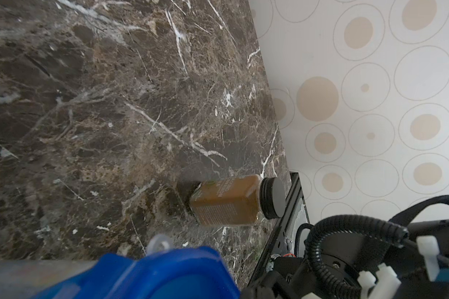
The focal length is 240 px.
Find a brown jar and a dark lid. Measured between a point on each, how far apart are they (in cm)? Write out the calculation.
Brown jar: pixel (234, 201), depth ≈ 26.3 cm
Dark lid: pixel (273, 196), depth ≈ 25.1 cm
Offset across the image ≈ 4.1 cm
Depth offset = 26.3 - 25.1 = 1.2 cm
Total distance = sqrt(offset across the image^2 + depth offset^2) = sqrt(4.1^2 + 1.2^2) = 4.3 cm
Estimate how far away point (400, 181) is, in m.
0.625
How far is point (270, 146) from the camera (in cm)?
54.7
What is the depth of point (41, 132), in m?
0.168
